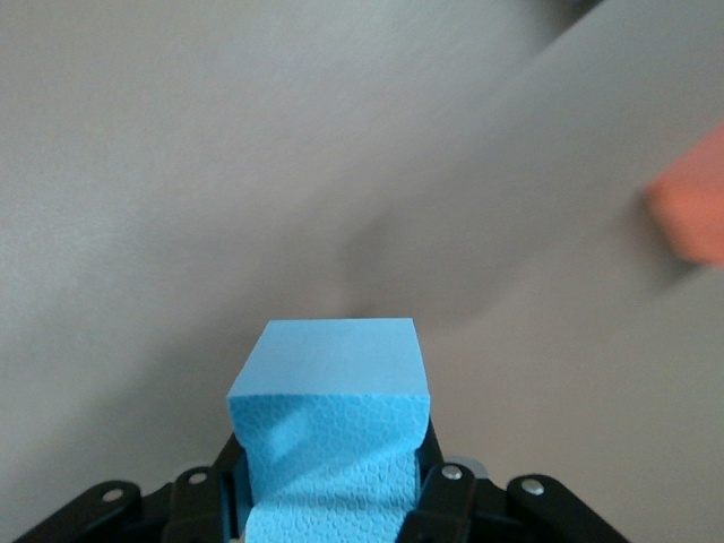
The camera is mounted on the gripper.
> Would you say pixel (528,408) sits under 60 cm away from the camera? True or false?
True.
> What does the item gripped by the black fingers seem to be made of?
Foam or sponge-like material
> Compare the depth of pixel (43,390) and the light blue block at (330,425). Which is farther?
Pixel (43,390).
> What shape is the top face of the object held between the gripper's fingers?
Four-sided, roughly a trapezoid
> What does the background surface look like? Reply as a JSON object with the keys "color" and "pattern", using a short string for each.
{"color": "grey", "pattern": "plain"}
